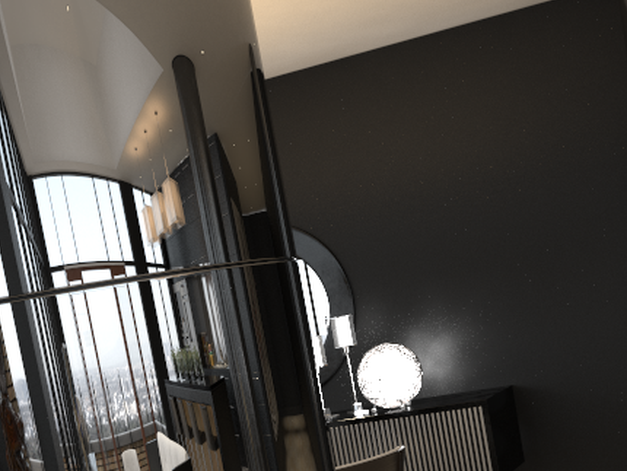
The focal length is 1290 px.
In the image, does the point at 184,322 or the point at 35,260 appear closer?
the point at 35,260

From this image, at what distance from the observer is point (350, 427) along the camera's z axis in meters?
6.90

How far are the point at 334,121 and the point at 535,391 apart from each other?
6.25 ft

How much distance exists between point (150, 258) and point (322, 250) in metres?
5.84

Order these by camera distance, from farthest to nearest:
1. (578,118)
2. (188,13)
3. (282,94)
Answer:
(282,94)
(578,118)
(188,13)

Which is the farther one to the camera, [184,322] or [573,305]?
[573,305]

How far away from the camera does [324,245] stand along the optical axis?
757cm

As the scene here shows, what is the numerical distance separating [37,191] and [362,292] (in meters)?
5.90

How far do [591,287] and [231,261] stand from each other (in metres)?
5.44

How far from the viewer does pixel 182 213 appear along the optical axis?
70.8 inches

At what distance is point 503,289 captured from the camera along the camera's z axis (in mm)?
7223

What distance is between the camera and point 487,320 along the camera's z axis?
23.8ft

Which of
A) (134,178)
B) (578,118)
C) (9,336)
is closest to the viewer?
(9,336)

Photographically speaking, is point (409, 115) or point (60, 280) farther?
point (409, 115)

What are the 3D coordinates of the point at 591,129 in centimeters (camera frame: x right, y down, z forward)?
(145, -54, 706)

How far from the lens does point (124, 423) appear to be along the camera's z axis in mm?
1670

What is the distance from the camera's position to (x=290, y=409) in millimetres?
1938

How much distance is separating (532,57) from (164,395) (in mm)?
5727

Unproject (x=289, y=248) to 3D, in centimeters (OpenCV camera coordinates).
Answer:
(-4, 2, 209)

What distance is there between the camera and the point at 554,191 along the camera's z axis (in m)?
7.12

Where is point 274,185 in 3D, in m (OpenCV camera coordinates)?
(-0.06, -0.08, 2.07)

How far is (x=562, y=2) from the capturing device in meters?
7.11

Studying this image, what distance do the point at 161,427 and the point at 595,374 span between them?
5.64 metres
